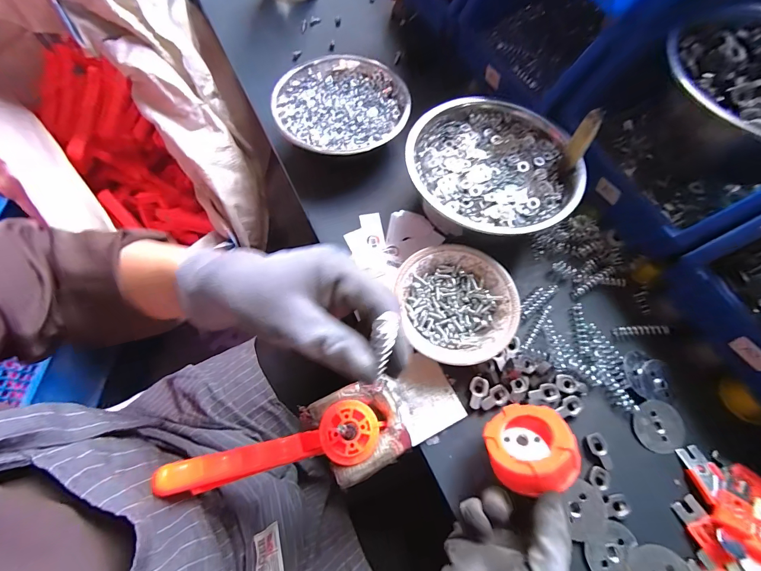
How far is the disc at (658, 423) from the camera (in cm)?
32.6
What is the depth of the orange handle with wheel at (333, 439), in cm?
27.7
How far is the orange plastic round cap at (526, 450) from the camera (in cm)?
27.4
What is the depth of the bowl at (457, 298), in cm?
35.0
